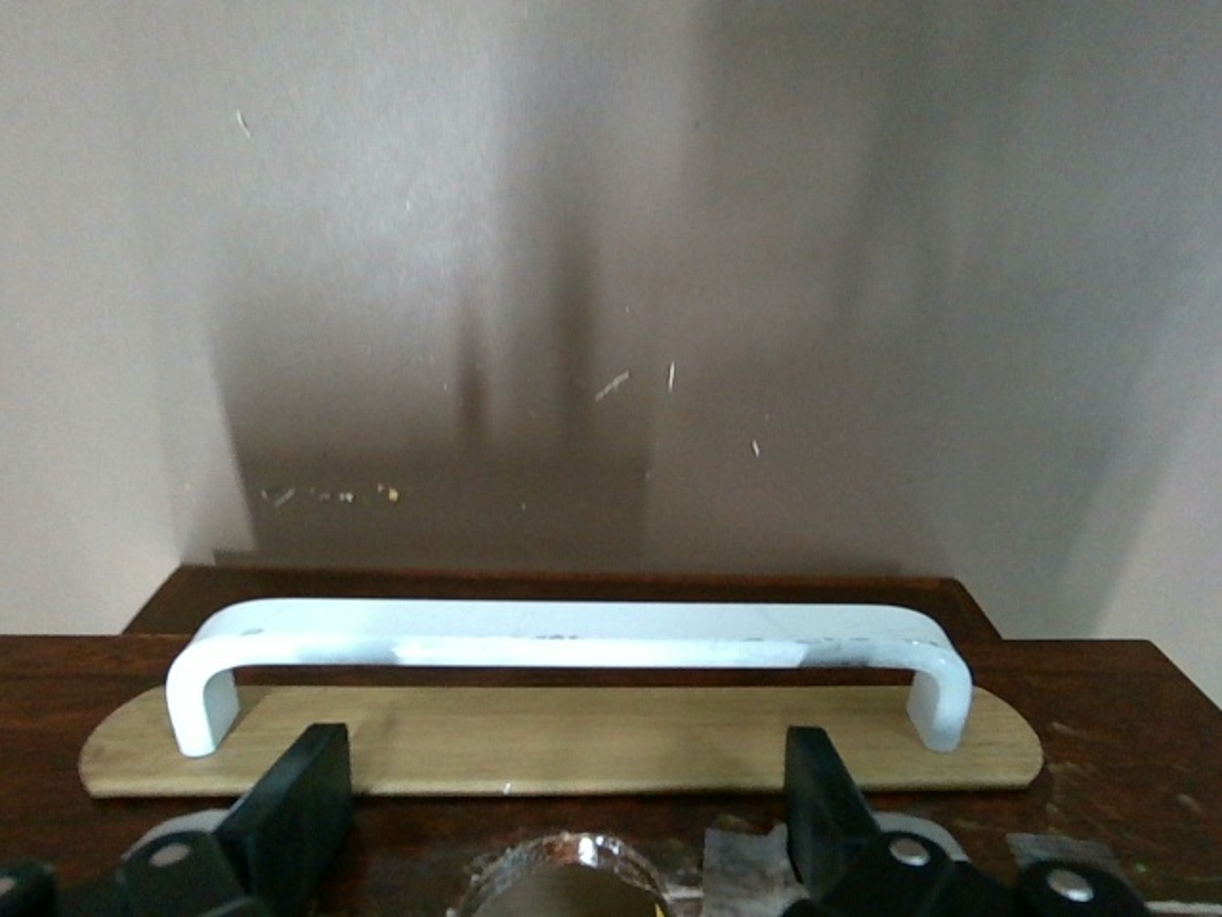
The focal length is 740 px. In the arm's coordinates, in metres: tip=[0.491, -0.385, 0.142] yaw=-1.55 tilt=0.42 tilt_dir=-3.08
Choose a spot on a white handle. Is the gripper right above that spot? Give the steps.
White handle: at (575, 639)
Going straight down, the gripper lands at: (570, 746)
Offset right in the picture ≈ 0.003 m
Offset up in the picture ≈ 0.029 m
Picture right, in the arm's axes = (cos(yaw), sin(yaw)) = (cos(-1.55), sin(-1.55)) = (0.021, -1.000)
Picture up, in the arm's axes = (-sin(yaw), cos(yaw)) = (1.000, 0.021)
Move = offset right · picture right + offset up · picture up = 0.003 · (0.021, -1.000) + 0.029 · (1.000, 0.021) = (0.029, -0.002) m
New position = tip + move = (0.491, -0.385) + (0.029, -0.002) = (0.520, -0.387) m
Length of the move = √(0.029² + (-0.002)²) = 0.029 m
Lined up (within 0.02 m)? 0.029 ≥ 0.02, so no
